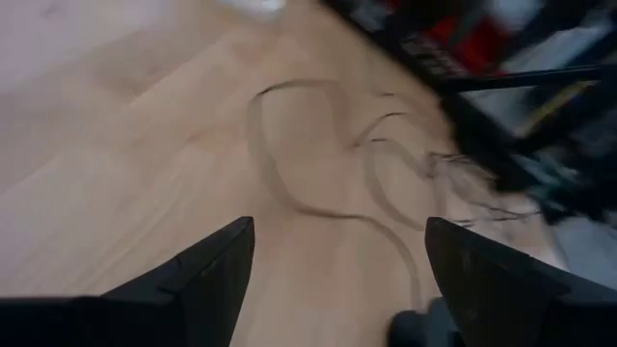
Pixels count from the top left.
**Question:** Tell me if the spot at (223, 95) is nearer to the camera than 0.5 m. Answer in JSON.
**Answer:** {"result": true}

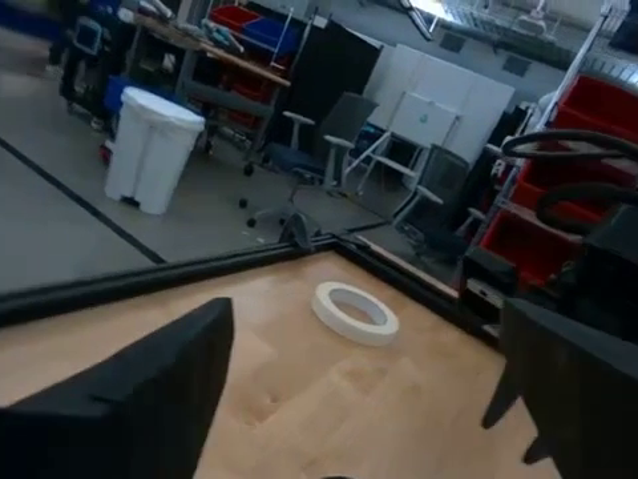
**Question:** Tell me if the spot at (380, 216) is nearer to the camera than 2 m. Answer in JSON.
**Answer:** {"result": false}

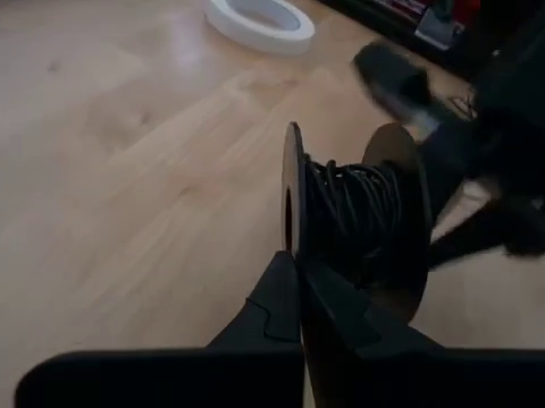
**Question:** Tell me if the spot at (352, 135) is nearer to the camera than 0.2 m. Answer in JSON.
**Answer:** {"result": false}

